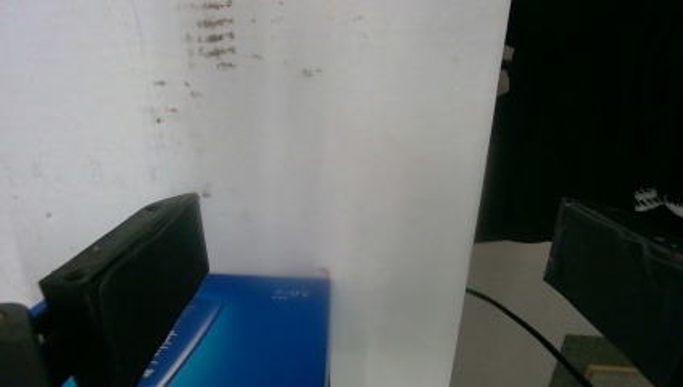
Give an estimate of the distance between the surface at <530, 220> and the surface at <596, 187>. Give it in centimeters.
8.1 centimeters or so.
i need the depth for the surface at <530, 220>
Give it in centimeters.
About 45.1 centimeters.
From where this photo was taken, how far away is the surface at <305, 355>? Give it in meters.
It's roughly 0.255 meters from the lens.
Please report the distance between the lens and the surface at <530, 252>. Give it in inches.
Looks like 43.4 inches.
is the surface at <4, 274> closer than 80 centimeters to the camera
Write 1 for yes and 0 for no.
1
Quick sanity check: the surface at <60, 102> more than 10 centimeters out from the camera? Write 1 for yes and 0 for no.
1
